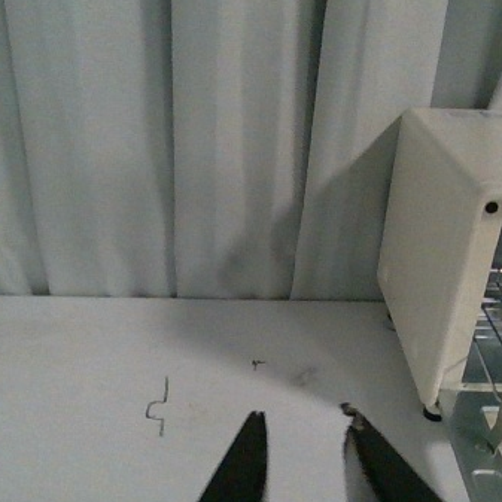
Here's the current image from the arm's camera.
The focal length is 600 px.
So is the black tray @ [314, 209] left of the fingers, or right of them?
not in this picture

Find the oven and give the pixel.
[435, 255]

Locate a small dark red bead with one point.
can't see any small dark red bead

